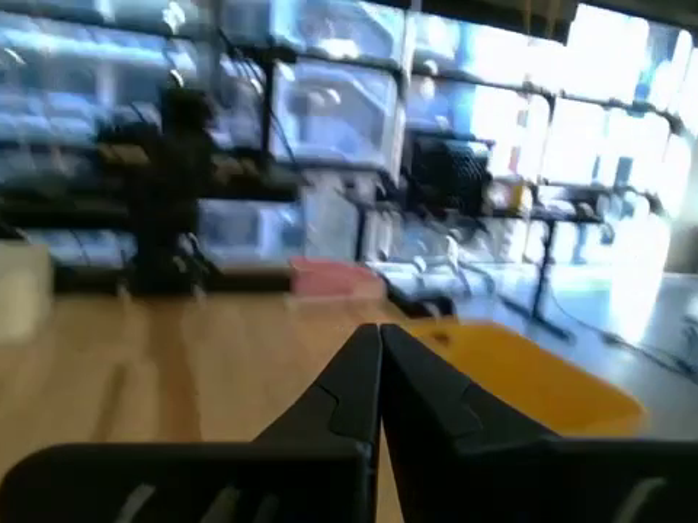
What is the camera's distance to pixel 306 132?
331.7cm

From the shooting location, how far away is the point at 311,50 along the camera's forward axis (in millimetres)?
3163

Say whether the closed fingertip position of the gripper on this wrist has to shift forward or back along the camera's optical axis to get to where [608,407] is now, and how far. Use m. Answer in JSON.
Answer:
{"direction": "forward", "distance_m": 0.289}

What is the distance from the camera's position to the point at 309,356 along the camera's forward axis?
1.894 ft

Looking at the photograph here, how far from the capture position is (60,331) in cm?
56.4

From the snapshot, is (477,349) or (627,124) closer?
(477,349)

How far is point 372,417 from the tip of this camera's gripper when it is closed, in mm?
45

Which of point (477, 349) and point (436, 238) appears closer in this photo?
point (477, 349)

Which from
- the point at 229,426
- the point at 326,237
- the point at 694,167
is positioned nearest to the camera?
the point at 229,426

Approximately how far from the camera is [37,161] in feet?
9.662

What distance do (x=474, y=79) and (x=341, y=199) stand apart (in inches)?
52.38

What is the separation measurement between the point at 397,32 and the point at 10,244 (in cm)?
317.4

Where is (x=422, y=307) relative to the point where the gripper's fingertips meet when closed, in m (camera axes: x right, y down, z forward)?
(0.106, 0.053, 0.629)

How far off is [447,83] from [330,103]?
2.886 ft

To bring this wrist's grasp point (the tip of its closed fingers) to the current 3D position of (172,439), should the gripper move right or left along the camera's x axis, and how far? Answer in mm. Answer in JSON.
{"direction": "left", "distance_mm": 159}

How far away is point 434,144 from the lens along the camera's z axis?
2.529 meters

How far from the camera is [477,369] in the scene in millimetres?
520

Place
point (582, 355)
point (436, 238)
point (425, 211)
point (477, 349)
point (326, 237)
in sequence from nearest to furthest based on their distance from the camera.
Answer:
point (477, 349) < point (425, 211) < point (582, 355) < point (326, 237) < point (436, 238)

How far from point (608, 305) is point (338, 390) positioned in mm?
4341

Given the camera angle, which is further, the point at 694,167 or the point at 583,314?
the point at 694,167

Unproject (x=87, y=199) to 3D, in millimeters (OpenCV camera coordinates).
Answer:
(-573, -136, 1017)

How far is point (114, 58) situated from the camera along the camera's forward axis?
2.889 meters

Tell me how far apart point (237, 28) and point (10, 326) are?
2.959 m

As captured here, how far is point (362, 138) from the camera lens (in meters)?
3.410

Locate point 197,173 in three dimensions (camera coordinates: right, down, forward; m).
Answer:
(-0.173, -0.100, 0.531)

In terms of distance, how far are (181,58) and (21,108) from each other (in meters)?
1.029

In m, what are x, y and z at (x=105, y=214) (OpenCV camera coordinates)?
(-0.521, -0.101, 0.993)
